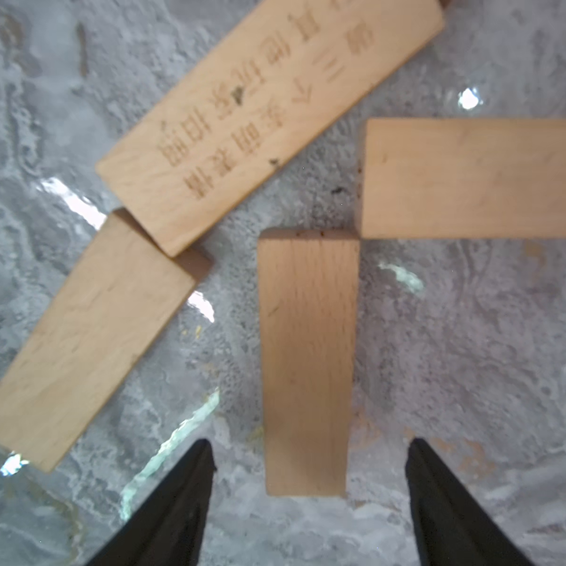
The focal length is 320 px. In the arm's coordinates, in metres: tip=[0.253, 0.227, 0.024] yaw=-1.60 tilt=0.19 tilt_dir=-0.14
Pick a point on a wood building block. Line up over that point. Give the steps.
Wood building block: at (454, 178)
Where the gripper would land: (307, 458)
Gap right in the image ≈ 0.033 m
Gap up in the image ≈ 0.075 m
Image right, in the arm's axes = (cos(yaw), sin(yaw)) = (cos(-1.60), sin(-1.60)) = (-0.029, -1.000)
Image up, in the arm's axes = (-sin(yaw), cos(yaw)) = (1.000, -0.029)
Move = gap right × image right + gap up × image up = 0.033 × (-0.029, -1.000) + 0.075 × (1.000, -0.029) = (0.074, -0.035) m
New position = tip + move = (0.253, 0.227) + (0.074, -0.035) = (0.327, 0.192) m
Distance to move = √(0.074² + (-0.035)²) = 0.082 m
Lined up before the move (within 0.02 m)? 0.082 ≥ 0.02, so no
